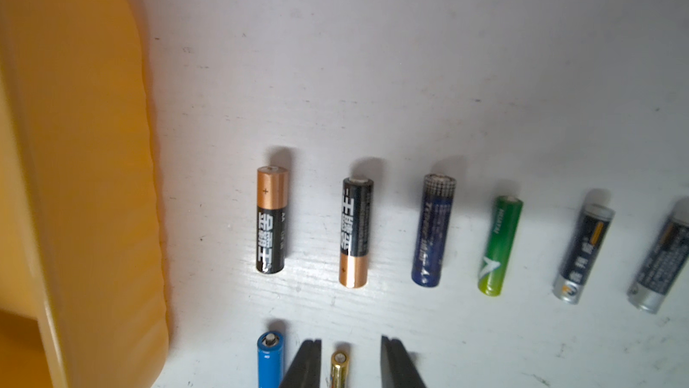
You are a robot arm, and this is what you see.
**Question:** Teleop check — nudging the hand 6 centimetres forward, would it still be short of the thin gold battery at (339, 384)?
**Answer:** No

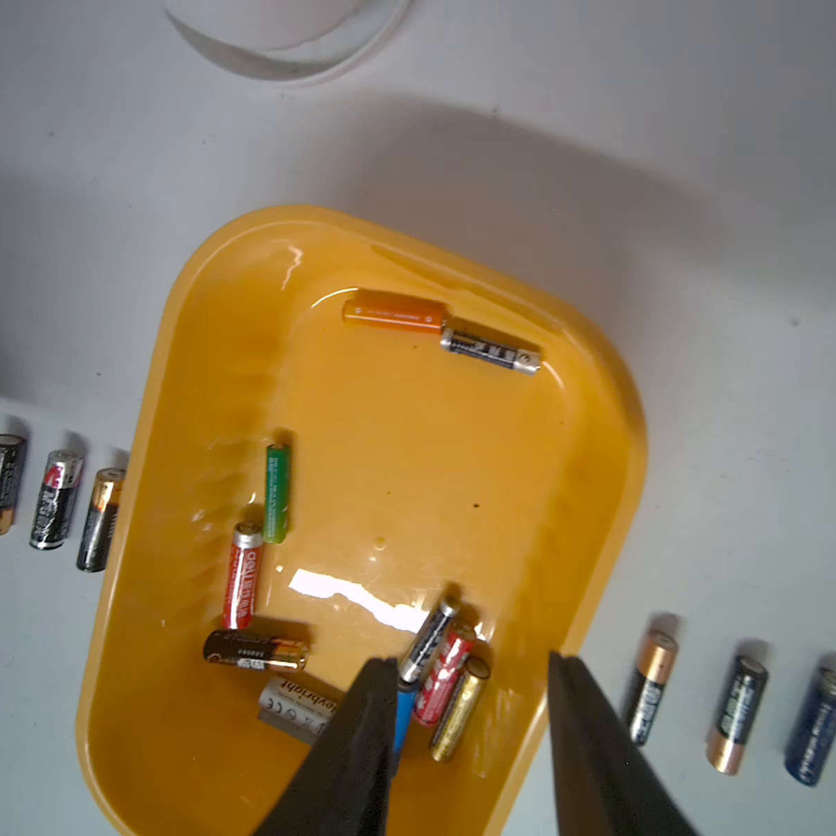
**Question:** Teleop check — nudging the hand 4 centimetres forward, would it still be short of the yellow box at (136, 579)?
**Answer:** Yes

